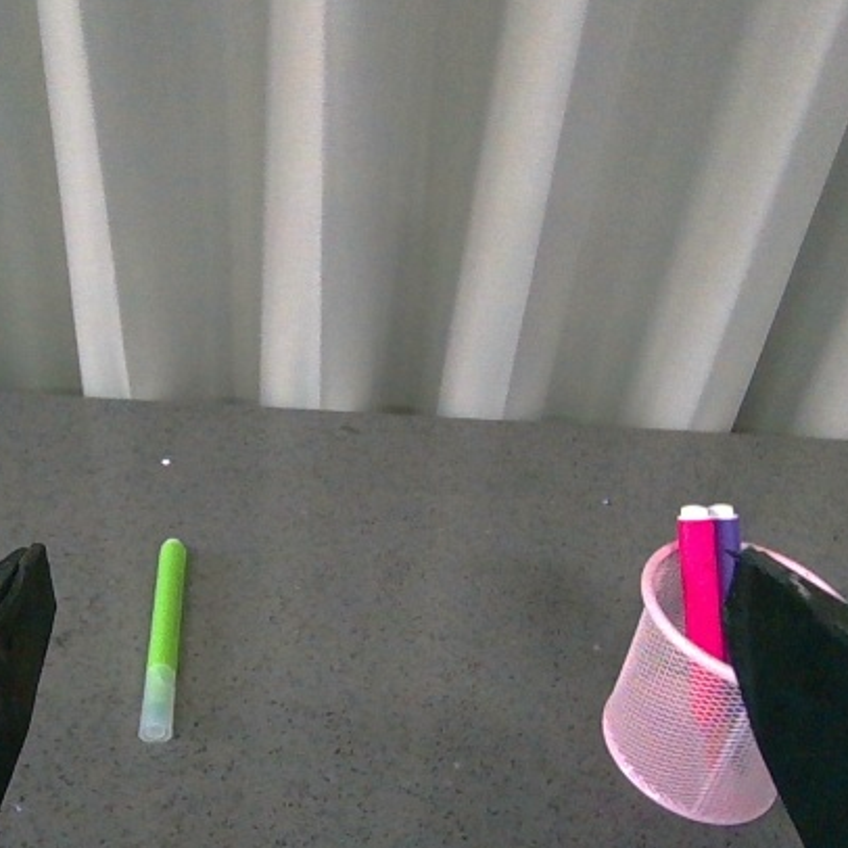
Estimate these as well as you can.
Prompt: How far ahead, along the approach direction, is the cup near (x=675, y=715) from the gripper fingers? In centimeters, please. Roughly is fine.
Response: 17

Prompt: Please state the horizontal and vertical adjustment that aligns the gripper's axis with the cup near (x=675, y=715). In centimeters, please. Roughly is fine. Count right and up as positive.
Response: (15, -23)

